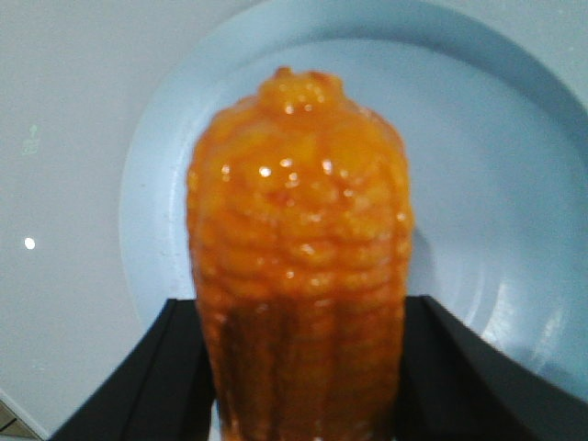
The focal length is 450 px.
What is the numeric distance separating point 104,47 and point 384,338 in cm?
18.1

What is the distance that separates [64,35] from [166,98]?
0.06 metres

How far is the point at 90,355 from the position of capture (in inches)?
9.82

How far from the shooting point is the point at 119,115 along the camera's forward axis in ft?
0.68

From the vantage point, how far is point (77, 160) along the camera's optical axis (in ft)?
0.73

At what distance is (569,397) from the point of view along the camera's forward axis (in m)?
0.07

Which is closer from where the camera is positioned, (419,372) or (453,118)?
(419,372)

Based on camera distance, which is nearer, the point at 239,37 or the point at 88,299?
the point at 239,37

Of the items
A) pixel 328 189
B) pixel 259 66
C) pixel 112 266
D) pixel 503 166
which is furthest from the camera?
pixel 112 266

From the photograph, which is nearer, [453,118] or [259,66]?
[453,118]

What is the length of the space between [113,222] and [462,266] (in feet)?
0.53

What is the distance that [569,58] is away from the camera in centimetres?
13.2

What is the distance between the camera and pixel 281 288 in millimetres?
82

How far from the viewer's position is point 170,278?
8.25 inches

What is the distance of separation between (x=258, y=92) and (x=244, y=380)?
57 millimetres

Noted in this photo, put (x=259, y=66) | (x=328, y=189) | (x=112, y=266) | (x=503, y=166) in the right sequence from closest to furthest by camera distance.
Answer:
(x=328, y=189) < (x=503, y=166) < (x=259, y=66) < (x=112, y=266)

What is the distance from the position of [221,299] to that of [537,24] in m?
0.12

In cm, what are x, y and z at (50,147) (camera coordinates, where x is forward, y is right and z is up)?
(23.0, -12.1, 3.1)

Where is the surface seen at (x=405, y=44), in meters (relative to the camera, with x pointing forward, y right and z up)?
(0.148, 0.037, 0.054)

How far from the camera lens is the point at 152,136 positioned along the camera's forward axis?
20.2 centimetres

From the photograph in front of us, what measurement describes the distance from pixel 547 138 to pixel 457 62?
0.117ft

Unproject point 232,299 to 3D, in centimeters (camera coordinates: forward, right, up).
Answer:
(8.5, -1.1, -1.7)

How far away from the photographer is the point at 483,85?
142mm
